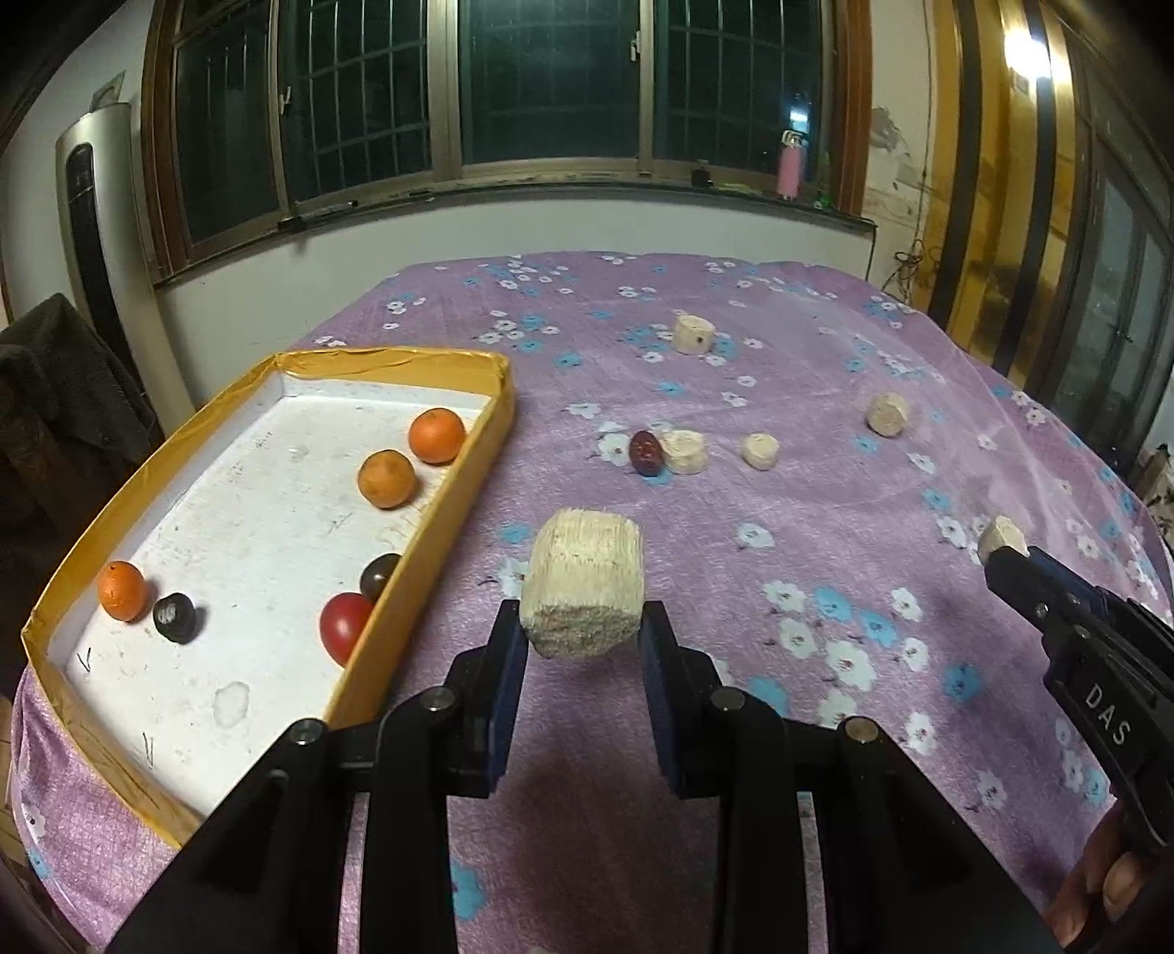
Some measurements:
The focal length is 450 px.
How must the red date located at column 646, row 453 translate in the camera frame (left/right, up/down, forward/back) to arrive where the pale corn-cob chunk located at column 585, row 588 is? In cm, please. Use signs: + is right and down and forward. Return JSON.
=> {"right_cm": -3.4, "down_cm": 4.5, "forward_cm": -13.9}
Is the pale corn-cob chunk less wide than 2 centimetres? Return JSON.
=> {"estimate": false}
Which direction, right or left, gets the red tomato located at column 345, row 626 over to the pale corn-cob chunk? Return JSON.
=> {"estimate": "right"}
